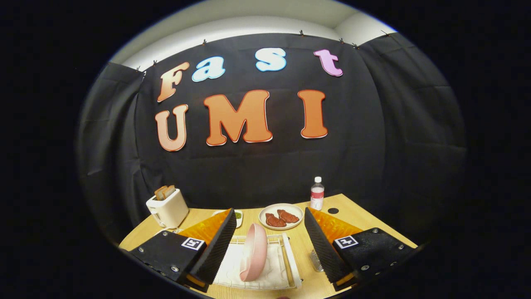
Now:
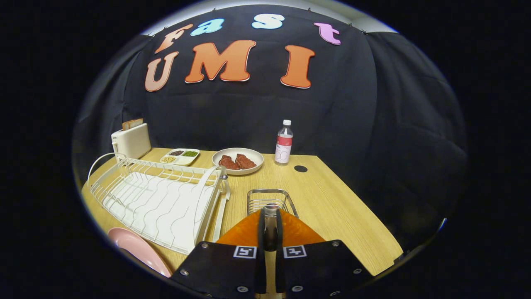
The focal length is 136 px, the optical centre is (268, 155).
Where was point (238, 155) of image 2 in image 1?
[279, 211]
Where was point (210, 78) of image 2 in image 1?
[234, 140]
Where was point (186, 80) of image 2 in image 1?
[207, 143]
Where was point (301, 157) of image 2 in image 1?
[329, 198]
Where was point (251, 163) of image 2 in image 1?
[293, 217]
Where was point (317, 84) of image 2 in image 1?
[333, 129]
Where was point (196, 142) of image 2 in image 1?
[229, 200]
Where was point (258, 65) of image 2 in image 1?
[277, 120]
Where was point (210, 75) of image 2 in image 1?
[233, 137]
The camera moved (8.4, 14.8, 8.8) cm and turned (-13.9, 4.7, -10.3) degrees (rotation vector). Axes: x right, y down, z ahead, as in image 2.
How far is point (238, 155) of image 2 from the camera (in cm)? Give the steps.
In image 1: (279, 211)
Lens distortion: too large to triangulate
Estimated depth: about 55.1 cm
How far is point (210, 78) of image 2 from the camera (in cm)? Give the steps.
In image 1: (234, 140)
Lens distortion: too large to triangulate
Estimated depth: about 51.1 cm
